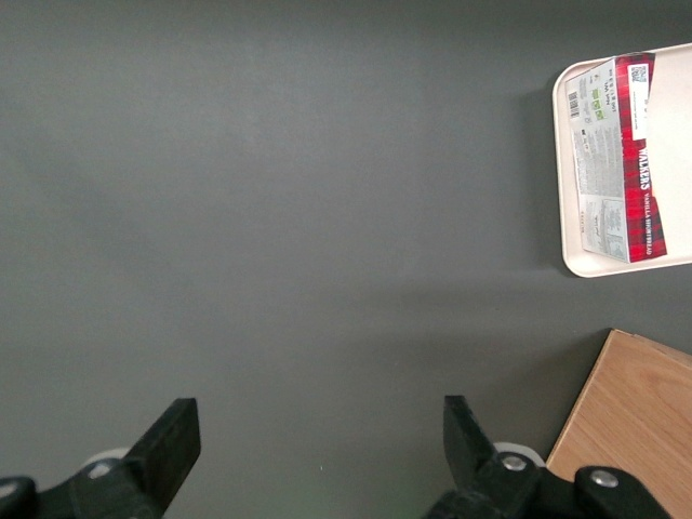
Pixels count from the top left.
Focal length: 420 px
Q: How far back from the lens is the tray at column 676, row 108? Report lengths in m. No need to be exact. (Use unknown if it's out of view.)
A: 0.52 m
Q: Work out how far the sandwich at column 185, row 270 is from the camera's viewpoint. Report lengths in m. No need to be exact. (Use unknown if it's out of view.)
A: unknown
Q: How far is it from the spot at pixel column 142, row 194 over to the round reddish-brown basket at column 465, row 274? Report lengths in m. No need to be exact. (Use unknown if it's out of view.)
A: unknown
Q: Can you estimate how far the spot at pixel column 200, row 193 is from the box at column 619, row 157? Report lengths in m. No need to be exact. (Use unknown if it's out of view.)
A: 0.49 m
